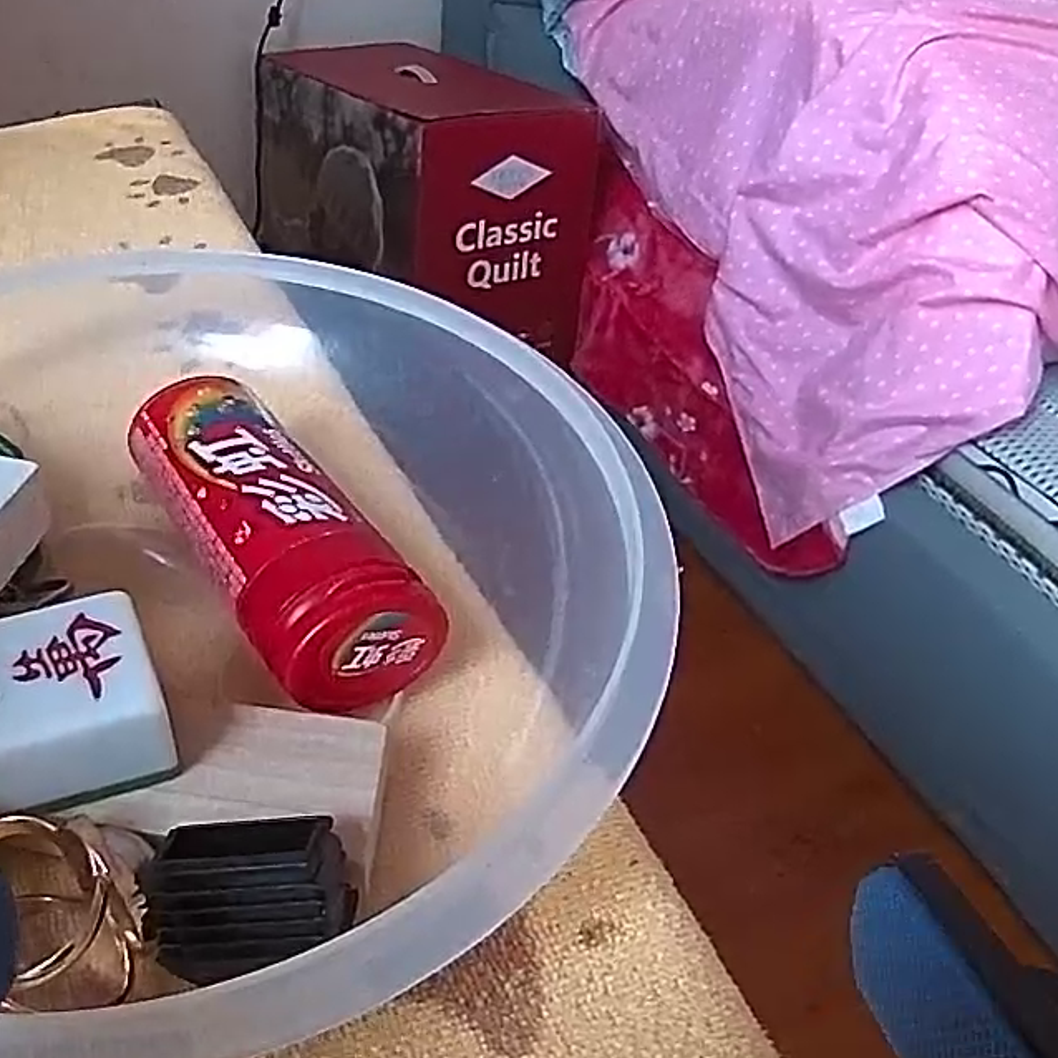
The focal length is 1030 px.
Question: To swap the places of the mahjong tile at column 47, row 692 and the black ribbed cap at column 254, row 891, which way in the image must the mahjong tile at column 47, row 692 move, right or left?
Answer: right

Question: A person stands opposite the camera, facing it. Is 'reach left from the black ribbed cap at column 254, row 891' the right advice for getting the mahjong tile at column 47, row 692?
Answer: no

